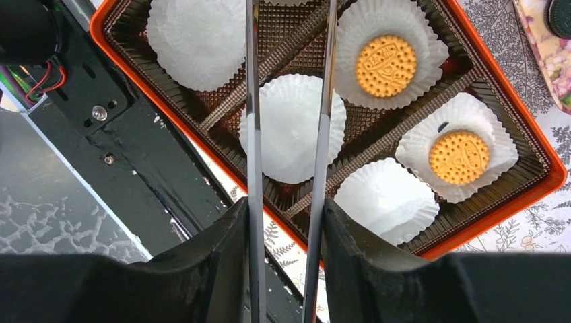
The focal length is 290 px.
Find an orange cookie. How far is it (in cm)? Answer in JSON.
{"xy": [458, 154], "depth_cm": 25.6}
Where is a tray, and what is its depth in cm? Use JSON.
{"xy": [203, 112], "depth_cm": 25.1}
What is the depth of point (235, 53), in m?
0.244
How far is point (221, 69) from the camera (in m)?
0.250
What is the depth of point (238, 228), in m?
0.098
